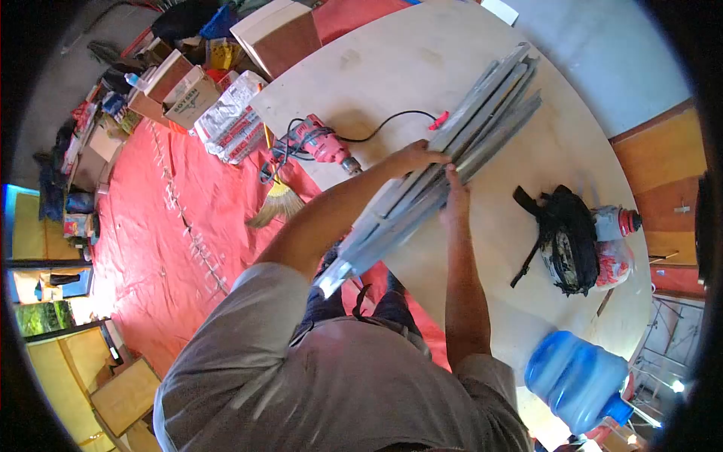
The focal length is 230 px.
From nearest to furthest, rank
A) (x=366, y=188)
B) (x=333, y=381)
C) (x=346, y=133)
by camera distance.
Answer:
(x=333, y=381) < (x=366, y=188) < (x=346, y=133)

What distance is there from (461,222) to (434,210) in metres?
0.08

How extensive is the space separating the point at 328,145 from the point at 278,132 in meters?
0.21

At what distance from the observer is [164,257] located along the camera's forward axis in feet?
4.68

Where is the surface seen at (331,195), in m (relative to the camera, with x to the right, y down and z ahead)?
(-0.045, -0.052, 0.361)

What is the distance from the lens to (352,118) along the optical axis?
1.993 feet

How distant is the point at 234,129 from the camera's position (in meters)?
1.21

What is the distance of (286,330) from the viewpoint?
0.22m

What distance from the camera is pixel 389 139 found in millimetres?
621

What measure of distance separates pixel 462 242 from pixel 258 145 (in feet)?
4.82

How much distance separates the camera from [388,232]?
1.643 ft

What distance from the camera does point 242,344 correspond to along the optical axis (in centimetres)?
17.0

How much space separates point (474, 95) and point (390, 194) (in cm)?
34.6

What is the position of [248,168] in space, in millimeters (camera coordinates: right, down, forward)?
(-781, -423, 1441)

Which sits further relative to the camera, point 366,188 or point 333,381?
point 366,188

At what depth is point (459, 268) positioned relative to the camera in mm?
428

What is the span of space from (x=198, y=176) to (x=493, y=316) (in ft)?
6.64

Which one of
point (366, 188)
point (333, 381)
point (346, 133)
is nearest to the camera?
point (333, 381)

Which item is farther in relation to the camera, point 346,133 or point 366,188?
point 346,133

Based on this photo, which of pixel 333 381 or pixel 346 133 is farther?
pixel 346 133

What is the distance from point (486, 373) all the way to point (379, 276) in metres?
1.09

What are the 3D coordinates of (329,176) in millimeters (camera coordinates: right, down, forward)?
(-86, -143, 621)

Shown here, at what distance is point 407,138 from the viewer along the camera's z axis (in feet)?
2.02
